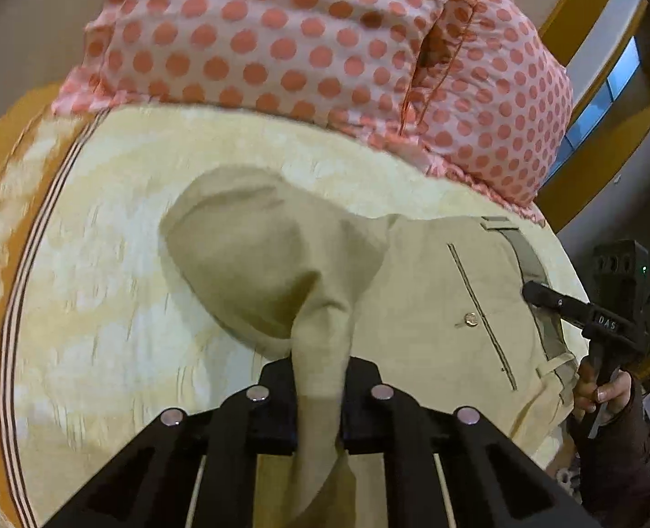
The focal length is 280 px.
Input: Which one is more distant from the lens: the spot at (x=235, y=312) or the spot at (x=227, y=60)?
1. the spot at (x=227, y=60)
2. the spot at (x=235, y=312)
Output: 1. the spot at (x=227, y=60)
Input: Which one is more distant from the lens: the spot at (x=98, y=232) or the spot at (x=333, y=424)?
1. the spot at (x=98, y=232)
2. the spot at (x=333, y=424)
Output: 1. the spot at (x=98, y=232)
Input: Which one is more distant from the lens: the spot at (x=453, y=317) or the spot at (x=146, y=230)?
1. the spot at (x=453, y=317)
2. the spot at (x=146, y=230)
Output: 1. the spot at (x=453, y=317)
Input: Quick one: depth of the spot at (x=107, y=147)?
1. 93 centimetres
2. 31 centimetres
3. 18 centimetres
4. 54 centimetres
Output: 3. 18 centimetres
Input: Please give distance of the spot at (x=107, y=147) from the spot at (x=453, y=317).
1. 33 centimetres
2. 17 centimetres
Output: 1. 33 centimetres
